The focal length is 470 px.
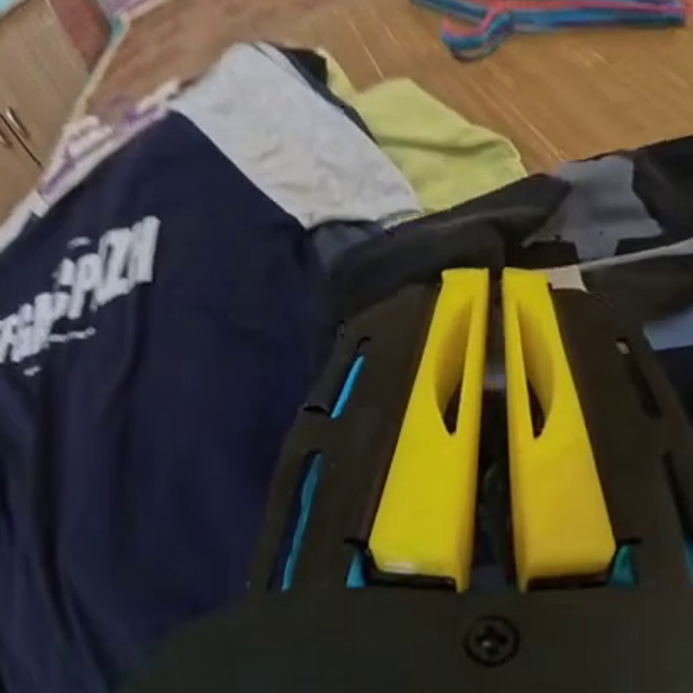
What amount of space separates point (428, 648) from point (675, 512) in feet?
0.136

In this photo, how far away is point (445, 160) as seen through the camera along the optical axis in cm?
40.6

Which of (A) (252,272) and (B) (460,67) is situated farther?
(B) (460,67)

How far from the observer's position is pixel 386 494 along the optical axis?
0.075m

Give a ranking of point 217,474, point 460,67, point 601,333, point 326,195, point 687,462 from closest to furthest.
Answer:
point 687,462 < point 601,333 < point 217,474 < point 326,195 < point 460,67

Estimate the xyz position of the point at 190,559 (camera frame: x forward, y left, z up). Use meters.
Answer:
(0.282, 0.103, -0.129)

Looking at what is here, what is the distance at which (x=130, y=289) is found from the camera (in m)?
0.390

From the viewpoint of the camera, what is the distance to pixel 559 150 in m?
0.383

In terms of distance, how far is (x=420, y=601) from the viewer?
0.056 m

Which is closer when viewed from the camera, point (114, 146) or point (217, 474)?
point (217, 474)

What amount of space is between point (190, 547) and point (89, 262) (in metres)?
0.292

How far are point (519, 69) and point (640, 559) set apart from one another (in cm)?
57.8

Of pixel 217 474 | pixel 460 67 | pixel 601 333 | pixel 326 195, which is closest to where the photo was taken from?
pixel 601 333

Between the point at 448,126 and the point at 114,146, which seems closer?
the point at 448,126

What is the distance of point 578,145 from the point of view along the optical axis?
379 millimetres

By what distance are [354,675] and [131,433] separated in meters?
0.325

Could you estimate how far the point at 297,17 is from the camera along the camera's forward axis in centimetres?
82.6

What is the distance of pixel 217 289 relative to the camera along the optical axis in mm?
354

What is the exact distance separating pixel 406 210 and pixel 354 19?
1.882 feet

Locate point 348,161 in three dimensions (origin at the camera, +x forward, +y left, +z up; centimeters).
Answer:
(38.9, 0.4, 15.5)

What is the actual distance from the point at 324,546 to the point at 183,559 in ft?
0.843

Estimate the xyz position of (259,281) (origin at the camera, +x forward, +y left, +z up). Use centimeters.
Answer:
(35.0, 6.5, 4.6)

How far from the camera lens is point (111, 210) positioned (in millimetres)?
442
